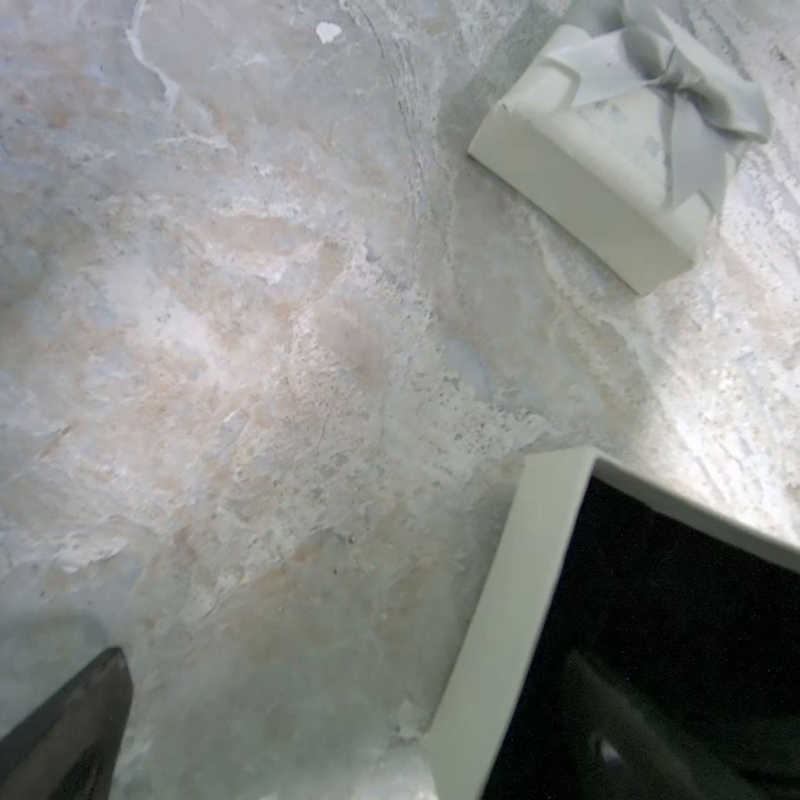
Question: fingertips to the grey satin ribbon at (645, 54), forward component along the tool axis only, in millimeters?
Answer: 103 mm

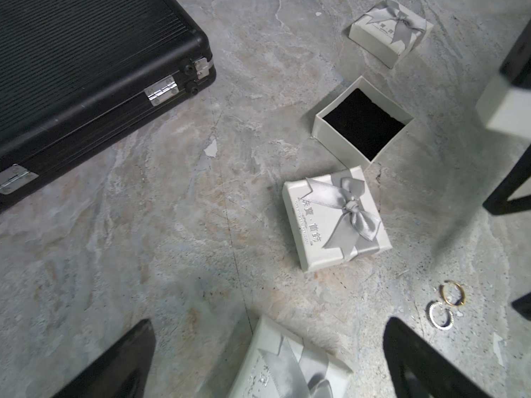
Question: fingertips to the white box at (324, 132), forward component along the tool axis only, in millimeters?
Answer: 190 mm

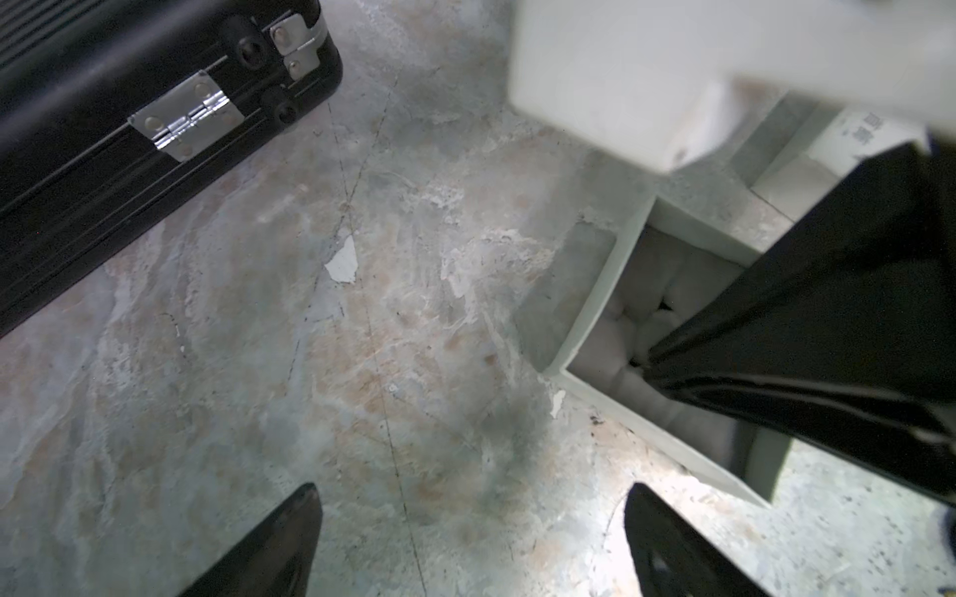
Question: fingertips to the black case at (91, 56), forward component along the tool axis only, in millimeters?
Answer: 70 mm

